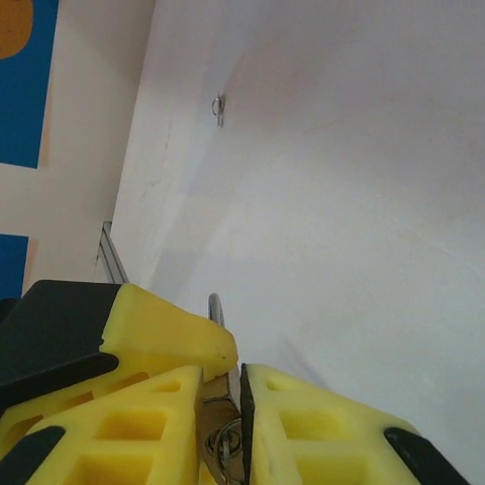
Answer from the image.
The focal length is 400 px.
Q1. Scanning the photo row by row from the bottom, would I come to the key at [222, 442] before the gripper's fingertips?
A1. Yes.

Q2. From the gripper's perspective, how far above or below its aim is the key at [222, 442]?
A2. 0.8 inches down relative to the gripper axis.

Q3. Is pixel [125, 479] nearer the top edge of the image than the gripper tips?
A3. No.

